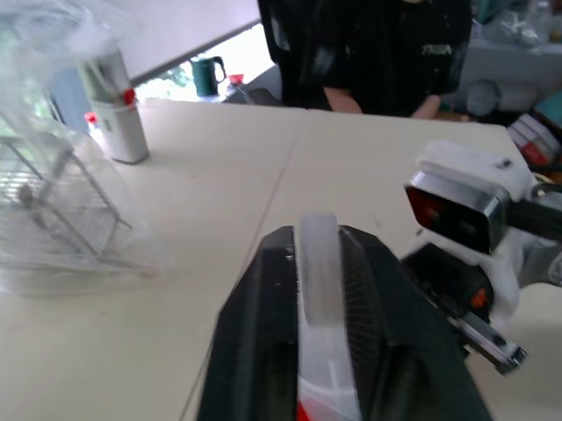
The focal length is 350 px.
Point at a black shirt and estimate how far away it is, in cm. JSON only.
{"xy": [395, 52], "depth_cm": 92.2}
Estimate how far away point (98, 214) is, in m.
0.363
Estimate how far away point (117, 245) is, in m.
0.399
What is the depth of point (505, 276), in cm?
18.2
